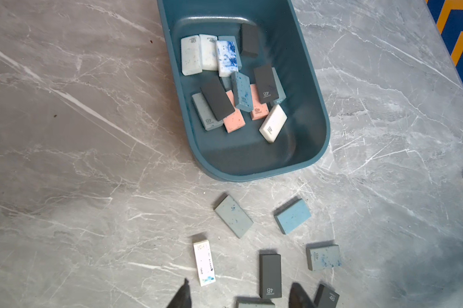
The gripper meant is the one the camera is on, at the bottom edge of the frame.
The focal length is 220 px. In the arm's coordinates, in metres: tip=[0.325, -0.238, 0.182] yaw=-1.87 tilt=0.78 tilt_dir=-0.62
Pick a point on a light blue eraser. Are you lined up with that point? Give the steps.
Light blue eraser: pixel (296, 214)
Where the gripper would land if lowered straight down: (199, 259)
Offset right in the picture ≈ 0.121 m
Offset up in the picture ≈ 0.047 m
Picture right, in the arm's axes = (cos(yaw), sin(yaw)) = (cos(-1.87), sin(-1.87)) = (-0.295, -0.956)
Picture up, in the arm's axes = (-sin(yaw), cos(yaw)) = (0.956, -0.295)
Move = offset right × picture right + offset up × picture up = 0.121 × (-0.295, -0.956) + 0.047 × (0.956, -0.295) = (0.009, -0.130) m
New position = tip + move = (0.325, -0.238) + (0.009, -0.130) = (0.334, -0.368) m
Length of the move = √(0.009² + (-0.130)²) = 0.130 m
Lined up (within 0.02 m)? 0.130 ≥ 0.02, so no
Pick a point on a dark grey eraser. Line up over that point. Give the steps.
Dark grey eraser: pixel (270, 259)
Where the gripper would land if lowered straight down: (199, 259)
Offset right in the picture ≈ 0.083 m
Offset up in the picture ≈ -0.004 m
Picture right, in the arm's axes = (cos(yaw), sin(yaw)) = (cos(-1.87), sin(-1.87)) = (-0.295, -0.956)
Picture up, in the arm's axes = (-sin(yaw), cos(yaw)) = (0.956, -0.295)
Move = offset right × picture right + offset up × picture up = 0.083 × (-0.295, -0.956) + (-0.004) × (0.956, -0.295) = (-0.028, -0.078) m
New position = tip + move = (0.325, -0.238) + (-0.028, -0.078) = (0.297, -0.316) m
Length of the move = √((-0.028)² + (-0.078)²) = 0.083 m
Lined up already (within 0.02 m)? 0.083 ≥ 0.02, so no
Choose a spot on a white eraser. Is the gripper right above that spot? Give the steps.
White eraser: pixel (274, 121)
Where the gripper would land if lowered straight down: (199, 259)
Offset right in the picture ≈ 0.089 m
Offset up in the picture ≈ 0.158 m
Picture right, in the arm's axes = (cos(yaw), sin(yaw)) = (cos(-1.87), sin(-1.87)) = (-0.295, -0.956)
Picture up, in the arm's axes = (-sin(yaw), cos(yaw)) = (0.956, -0.295)
Move = offset right × picture right + offset up × picture up = 0.089 × (-0.295, -0.956) + 0.158 × (0.956, -0.295) = (0.125, -0.132) m
New position = tip + move = (0.325, -0.238) + (0.125, -0.132) = (0.450, -0.370) m
Length of the move = √(0.125² + (-0.132)²) = 0.182 m
Lined up (within 0.02 m)? 0.182 ≥ 0.02, so no
